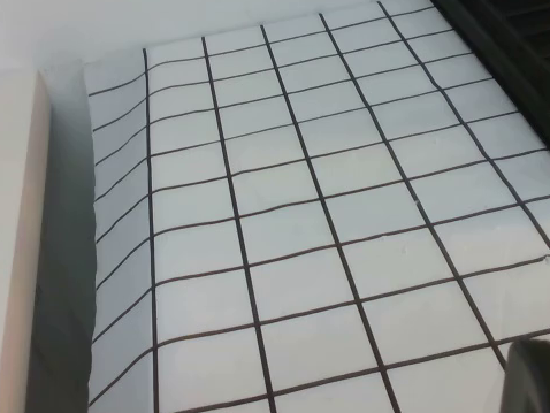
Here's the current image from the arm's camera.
Operator: Work out how far the spot at x=1, y=144 is from the camera's viewpoint. Roughly is fine. Reply in plain English.
Robot: Relative to the camera, the spot at x=1, y=144 sits at a depth of 21 in.
Operator: Work out how far the grid-cloth table near x=300, y=241 is from the camera's viewpoint. Roughly is fine. Reply in plain English.
Robot: Relative to the camera, the grid-cloth table near x=300, y=241 sits at a depth of 16 in.
Operator: Work out how far the spot at x=76, y=259 is from the camera's viewpoint. Roughly is fine. Reply in plain English.
Robot: Relative to the camera, the spot at x=76, y=259 sits at a depth of 26 in.
Operator: Work out how far the spot at x=199, y=163 is from the camera's viewpoint. Roughly is fine. Reply in plain English.
Robot: Relative to the camera, the spot at x=199, y=163 sits at a depth of 19 in.
Operator: Work out how far the spot at x=300, y=220 is from the camera's viewpoint. Roughly is fine. Reply in plain English.
Robot: Relative to the camera, the spot at x=300, y=220 sits at a depth of 17 in.
Operator: Work out how far the spot at x=361, y=99 is from the camera's viewpoint. Roughly is fine. Reply in plain English.
Robot: Relative to the camera, the spot at x=361, y=99 sits at a depth of 21 in.
Operator: I want to know how far the spot at x=231, y=37 is from the camera. Roughly is fine. Reply in plain English.
Robot: From the viewpoint of this photo, the spot at x=231, y=37 is 25 in away.
